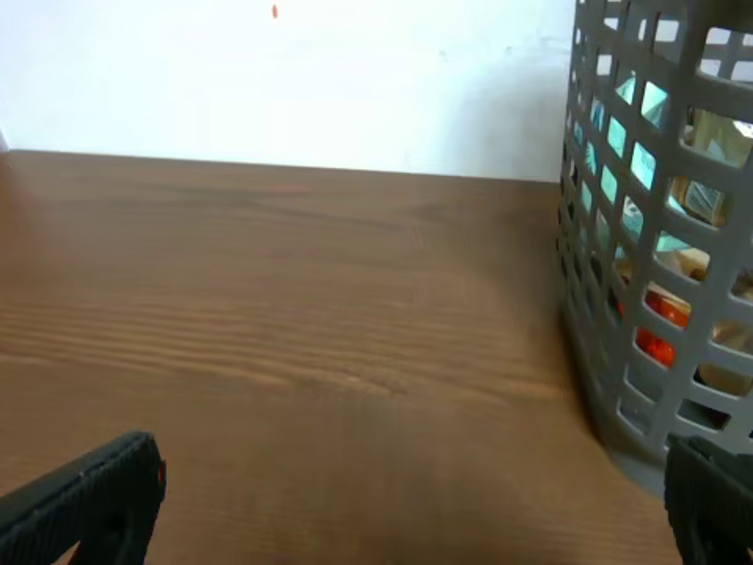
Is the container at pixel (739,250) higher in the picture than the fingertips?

Yes.

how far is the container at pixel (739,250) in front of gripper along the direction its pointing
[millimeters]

Looking down the gripper's axis, the fingertips are behind the container at pixel (739,250) by 83 mm.

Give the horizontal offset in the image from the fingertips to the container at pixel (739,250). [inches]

To line the gripper up with the container at pixel (739,250), it needs to move 4.2 in to the right.

